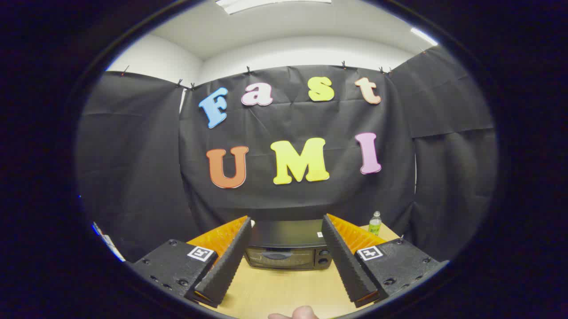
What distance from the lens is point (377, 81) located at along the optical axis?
0.870m

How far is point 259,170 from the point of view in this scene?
888mm

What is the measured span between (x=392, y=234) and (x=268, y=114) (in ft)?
3.898

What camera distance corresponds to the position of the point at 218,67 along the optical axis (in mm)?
1008

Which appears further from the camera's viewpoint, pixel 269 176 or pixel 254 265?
pixel 269 176

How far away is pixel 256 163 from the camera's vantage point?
89.3cm

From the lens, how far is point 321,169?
88.2cm

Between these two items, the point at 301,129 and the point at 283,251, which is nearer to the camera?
the point at 283,251

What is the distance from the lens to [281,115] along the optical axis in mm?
914

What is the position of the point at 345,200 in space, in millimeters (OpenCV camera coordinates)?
(376, 296, 851)

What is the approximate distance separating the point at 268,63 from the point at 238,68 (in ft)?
0.951

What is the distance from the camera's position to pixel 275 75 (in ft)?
3.078

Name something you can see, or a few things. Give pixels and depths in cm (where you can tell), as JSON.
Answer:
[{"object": "black cloth wall", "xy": [133, 177]}, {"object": "small clear bottle", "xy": [375, 223]}, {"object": "table", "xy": [284, 288]}, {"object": "small square marker", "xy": [370, 253], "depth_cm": 5.7}, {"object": "light strip", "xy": [424, 36]}, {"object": "toaster oven", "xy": [287, 252], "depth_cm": 38.5}]

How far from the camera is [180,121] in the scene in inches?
35.12

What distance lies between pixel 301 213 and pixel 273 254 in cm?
48.8

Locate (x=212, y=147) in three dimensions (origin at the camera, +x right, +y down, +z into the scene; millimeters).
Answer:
(-539, -117, 913)

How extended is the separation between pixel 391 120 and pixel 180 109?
175.4 cm
